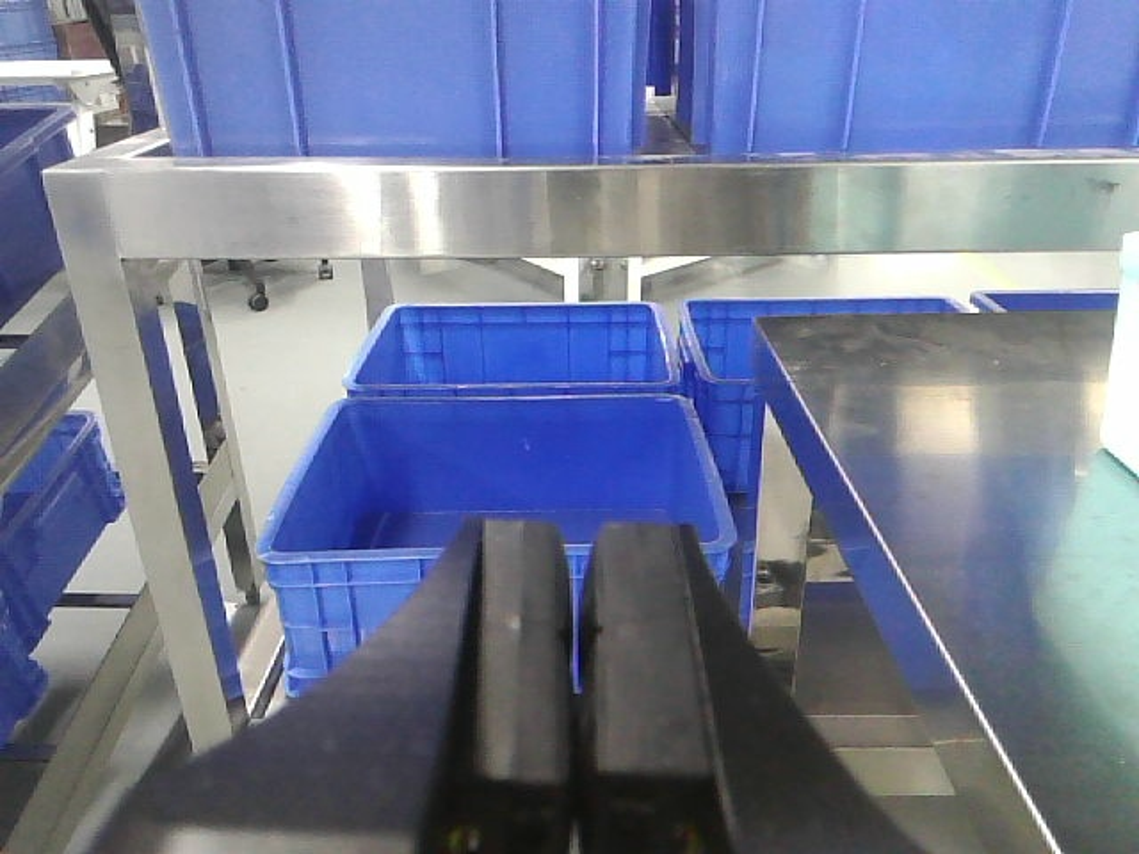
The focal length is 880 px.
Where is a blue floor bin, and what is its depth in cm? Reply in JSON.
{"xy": [381, 490], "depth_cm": 104.2}
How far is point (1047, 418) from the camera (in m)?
0.452
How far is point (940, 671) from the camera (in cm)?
30.2
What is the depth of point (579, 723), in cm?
8.5
